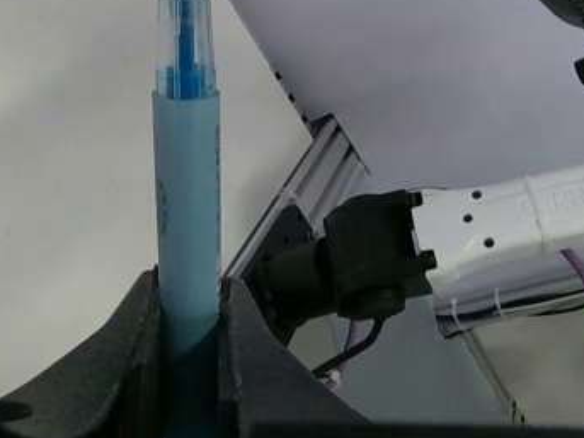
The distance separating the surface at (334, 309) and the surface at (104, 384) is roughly 46.2 cm.
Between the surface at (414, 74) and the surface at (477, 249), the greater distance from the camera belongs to the surface at (414, 74).
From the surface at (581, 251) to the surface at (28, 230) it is 63.8 cm.
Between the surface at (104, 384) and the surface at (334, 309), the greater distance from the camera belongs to the surface at (334, 309).
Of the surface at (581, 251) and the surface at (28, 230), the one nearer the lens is the surface at (28, 230).
